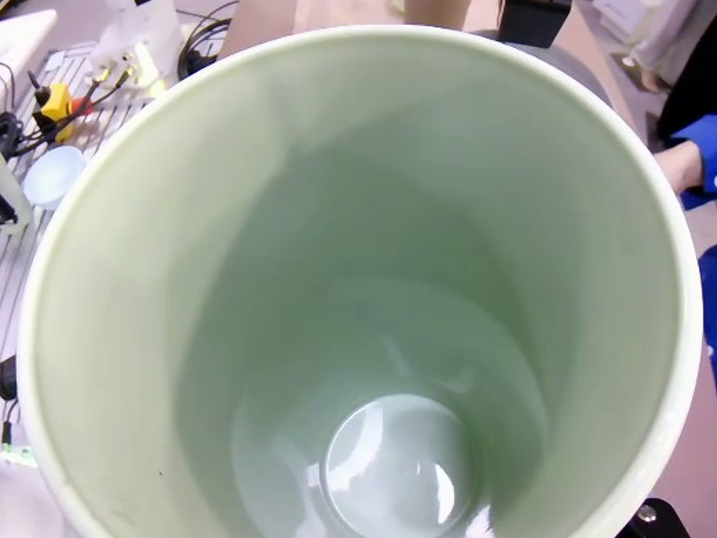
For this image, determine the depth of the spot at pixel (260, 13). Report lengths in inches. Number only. 28.4
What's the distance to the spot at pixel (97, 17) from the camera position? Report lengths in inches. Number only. 87.2
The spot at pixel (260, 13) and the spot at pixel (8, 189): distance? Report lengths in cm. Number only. 47.7
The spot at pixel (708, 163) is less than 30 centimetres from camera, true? No
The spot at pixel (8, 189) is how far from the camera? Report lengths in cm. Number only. 61.8
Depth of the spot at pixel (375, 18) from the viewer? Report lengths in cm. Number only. 69.0
